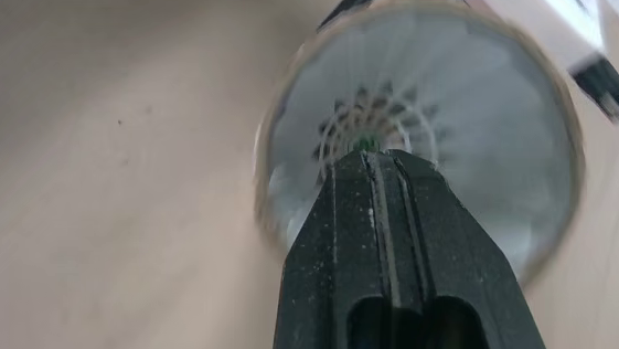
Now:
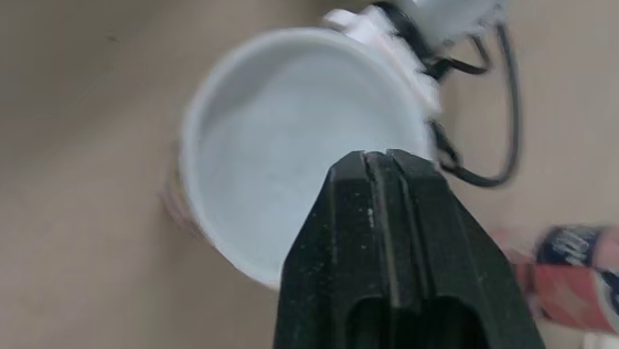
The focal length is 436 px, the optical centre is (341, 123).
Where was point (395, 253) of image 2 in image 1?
on the gripper
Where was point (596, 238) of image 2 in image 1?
out of view
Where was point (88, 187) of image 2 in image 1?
out of view
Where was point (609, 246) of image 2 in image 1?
out of view
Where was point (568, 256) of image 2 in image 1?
out of view
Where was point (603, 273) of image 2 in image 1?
out of view
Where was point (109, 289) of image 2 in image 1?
out of view
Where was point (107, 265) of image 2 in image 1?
out of view
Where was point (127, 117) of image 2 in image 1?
out of view
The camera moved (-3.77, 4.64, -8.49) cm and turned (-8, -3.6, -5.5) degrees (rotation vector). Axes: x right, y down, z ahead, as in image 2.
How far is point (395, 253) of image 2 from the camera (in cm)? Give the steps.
Same point in image 1: it moves with the camera, so can't triangulate
Estimated depth ~ 6.2 cm
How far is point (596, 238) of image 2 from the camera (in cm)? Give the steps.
Same point in image 1: out of view, so can't triangulate
Estimated depth ~ 26.0 cm
